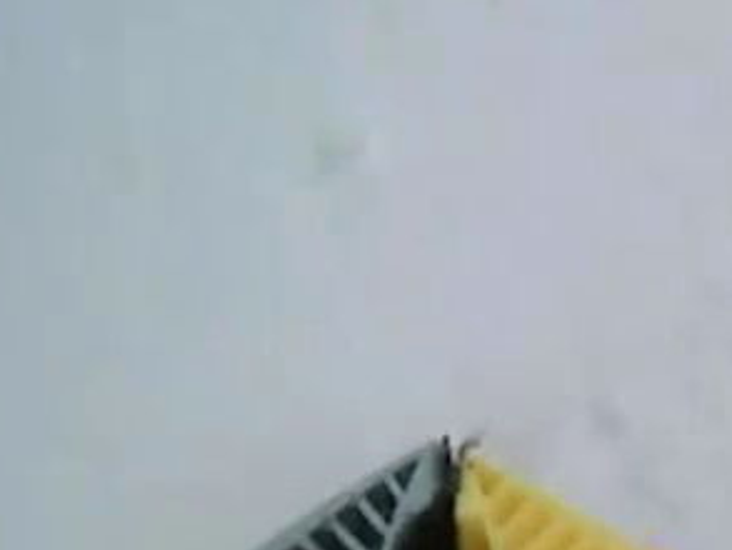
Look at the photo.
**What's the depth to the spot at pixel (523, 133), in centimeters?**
approximately 30.9 centimetres

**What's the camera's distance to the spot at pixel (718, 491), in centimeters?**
approximately 23.2 centimetres

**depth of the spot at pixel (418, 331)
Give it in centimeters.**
approximately 30.2 centimetres

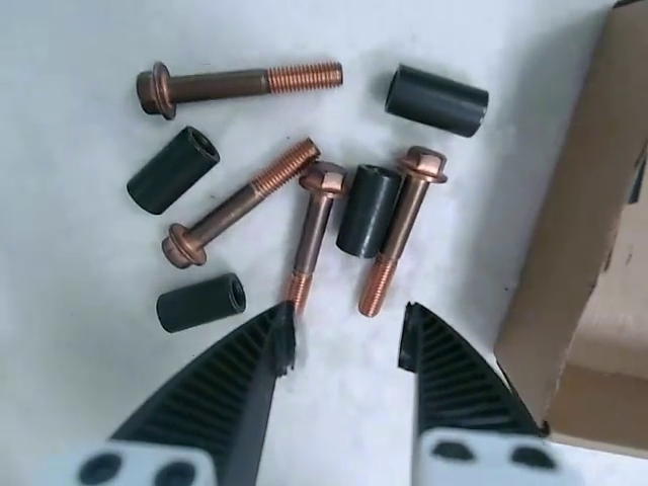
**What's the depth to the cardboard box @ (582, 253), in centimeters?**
approximately 15.7 centimetres

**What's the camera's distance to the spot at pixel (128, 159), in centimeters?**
approximately 19.0 centimetres

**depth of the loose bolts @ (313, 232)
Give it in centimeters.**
approximately 18.6 centimetres

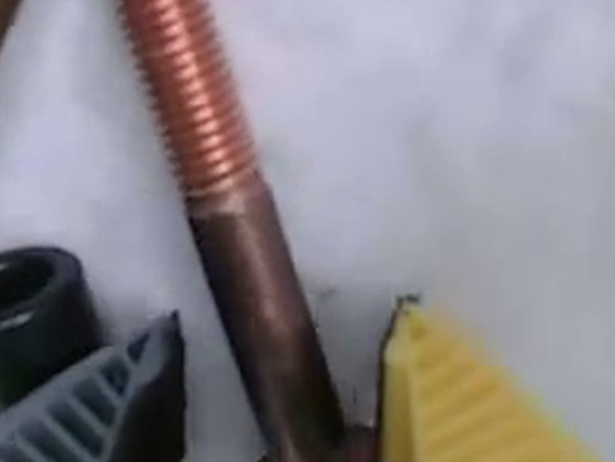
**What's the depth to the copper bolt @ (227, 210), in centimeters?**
approximately 12.1 centimetres

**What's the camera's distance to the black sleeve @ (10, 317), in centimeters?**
approximately 12.3 centimetres

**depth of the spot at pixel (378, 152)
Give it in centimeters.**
approximately 12.8 centimetres

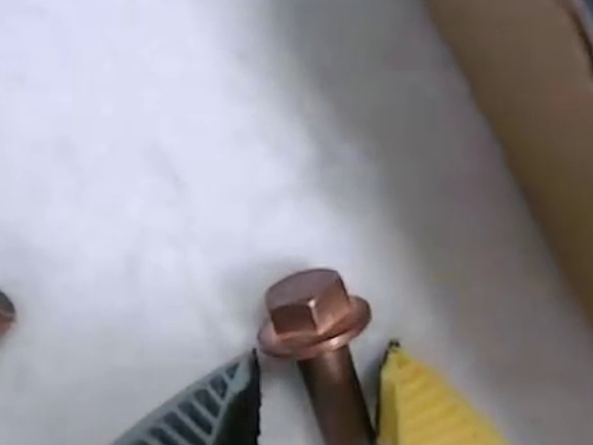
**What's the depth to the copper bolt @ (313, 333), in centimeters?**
approximately 10.3 centimetres

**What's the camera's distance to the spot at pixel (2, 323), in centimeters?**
approximately 11.2 centimetres

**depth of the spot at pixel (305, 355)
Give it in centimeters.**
approximately 10.6 centimetres

